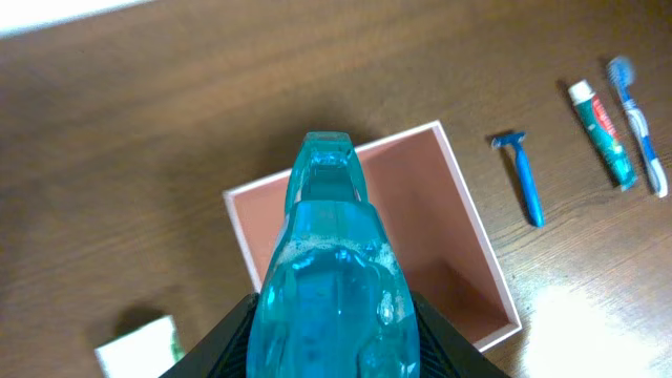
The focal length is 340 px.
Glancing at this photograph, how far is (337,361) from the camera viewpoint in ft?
0.217

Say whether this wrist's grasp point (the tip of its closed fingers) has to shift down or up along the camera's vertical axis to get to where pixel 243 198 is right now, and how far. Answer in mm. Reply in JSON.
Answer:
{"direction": "up", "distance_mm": 24}

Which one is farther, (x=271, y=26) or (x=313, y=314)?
(x=271, y=26)

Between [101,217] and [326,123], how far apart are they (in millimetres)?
245

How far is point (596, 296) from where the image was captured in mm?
404

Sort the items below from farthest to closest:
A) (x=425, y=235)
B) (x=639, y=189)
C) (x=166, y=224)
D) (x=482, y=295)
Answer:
(x=639, y=189)
(x=425, y=235)
(x=166, y=224)
(x=482, y=295)

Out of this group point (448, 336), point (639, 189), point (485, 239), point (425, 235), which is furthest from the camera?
point (639, 189)

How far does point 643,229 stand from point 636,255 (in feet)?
0.118

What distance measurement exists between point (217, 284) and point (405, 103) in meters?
0.285

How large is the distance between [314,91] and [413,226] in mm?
186

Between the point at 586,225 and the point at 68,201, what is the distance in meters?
0.574

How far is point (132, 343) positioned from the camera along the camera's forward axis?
0.953ft

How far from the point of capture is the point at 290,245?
7.7 cm

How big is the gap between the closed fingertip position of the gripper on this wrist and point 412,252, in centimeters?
29.2

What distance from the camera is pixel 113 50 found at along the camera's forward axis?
0.354m

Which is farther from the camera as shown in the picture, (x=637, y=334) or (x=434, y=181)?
(x=637, y=334)

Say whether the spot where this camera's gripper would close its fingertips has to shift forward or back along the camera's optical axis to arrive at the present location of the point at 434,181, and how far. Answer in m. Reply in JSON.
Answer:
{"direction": "forward", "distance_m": 0.230}

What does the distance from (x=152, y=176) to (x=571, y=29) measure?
555 mm

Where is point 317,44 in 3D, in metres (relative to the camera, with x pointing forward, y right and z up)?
(0.392, -0.023, 0.167)

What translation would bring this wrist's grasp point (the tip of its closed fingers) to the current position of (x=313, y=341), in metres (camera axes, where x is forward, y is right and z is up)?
(-0.029, -0.004, 0.004)

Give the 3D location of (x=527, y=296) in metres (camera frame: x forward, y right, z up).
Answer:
(0.389, 0.219, -0.123)

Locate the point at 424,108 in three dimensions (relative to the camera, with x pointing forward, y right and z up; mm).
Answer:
(403, 103, 96)

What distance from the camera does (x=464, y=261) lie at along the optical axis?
0.323 m

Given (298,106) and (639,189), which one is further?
(639,189)

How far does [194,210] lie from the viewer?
1.125 ft

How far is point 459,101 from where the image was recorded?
0.412 m

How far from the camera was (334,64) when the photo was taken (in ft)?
1.286
